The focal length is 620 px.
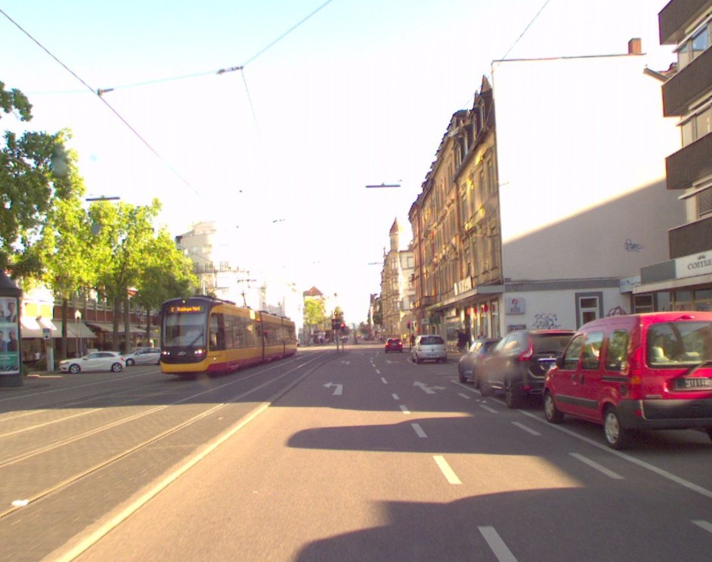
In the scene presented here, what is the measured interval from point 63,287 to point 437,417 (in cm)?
4071

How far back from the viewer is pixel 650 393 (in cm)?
775

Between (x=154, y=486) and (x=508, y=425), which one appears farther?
(x=508, y=425)

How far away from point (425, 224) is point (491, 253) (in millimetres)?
32467

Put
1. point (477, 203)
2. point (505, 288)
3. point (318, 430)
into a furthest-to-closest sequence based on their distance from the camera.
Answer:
point (477, 203) > point (505, 288) > point (318, 430)

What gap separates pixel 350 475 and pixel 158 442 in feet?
13.9

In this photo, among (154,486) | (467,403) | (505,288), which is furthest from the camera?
(505,288)

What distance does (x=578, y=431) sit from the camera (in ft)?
33.6

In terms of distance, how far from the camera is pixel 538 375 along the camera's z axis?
12.4 metres

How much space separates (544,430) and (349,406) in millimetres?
5445

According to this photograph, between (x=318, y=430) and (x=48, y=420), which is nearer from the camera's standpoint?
(x=318, y=430)

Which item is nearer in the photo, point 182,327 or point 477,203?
point 182,327

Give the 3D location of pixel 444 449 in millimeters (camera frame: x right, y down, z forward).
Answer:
(1293, 2450, 8953)

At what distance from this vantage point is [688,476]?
6865mm

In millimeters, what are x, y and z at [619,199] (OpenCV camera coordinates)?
(13803, -4099, 33370)

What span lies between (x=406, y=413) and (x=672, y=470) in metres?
6.43

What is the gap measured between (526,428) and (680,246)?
60.5 ft

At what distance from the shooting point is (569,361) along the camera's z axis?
33.2ft

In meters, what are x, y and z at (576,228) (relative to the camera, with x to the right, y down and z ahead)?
(11.36, -2.55, 32.62)

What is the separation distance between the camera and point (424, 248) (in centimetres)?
7116

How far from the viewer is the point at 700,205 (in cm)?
2491

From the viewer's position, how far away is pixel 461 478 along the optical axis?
7.00 meters

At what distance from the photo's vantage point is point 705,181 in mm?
24454
